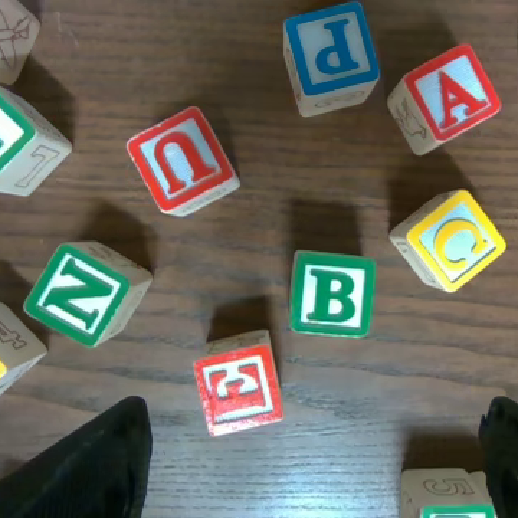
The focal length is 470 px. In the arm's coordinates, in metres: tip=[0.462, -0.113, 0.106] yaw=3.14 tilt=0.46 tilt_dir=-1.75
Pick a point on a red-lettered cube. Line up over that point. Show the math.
Red-lettered cube: at (238, 386)
Going straight down, the gripper lands at: (288, 334)
Offset right in the picture ~ -0.020 m
Offset up in the picture ~ -0.015 m
Picture right, in the arm's axes = (cos(yaw), sin(yaw)) = (cos(3.14), sin(3.14)) = (-1.000, 0.002)
Picture up, in the arm's axes = (-sin(yaw), cos(yaw)) = (-0.002, -1.000)
Move = offset right * picture right + offset up * picture up = -0.020 * (-1.000, 0.002) + (-0.015) * (-0.002, -1.000) = (0.020, 0.015) m
Target = tip + move = (0.462, -0.113) + (0.020, 0.015) = (0.482, -0.098) m
Distance to move = sqrt(0.020**2 + 0.015**2) = 0.025 m
Lined up before the move (within 0.02 m)? 0.025 >= 0.02, so no
